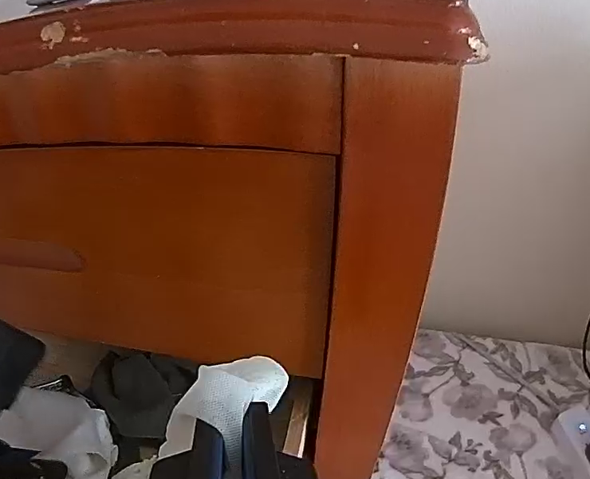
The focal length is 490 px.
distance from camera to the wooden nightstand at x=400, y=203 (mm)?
About 204 millimeters from the camera.
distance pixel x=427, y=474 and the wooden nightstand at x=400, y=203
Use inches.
It comes to 16 inches.
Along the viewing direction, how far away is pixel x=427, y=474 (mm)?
That's 494 millimeters.
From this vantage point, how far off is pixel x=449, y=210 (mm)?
I'd estimate 605 millimeters.
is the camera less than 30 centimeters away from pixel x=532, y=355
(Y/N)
N.
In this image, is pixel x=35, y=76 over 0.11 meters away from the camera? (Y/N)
Y.
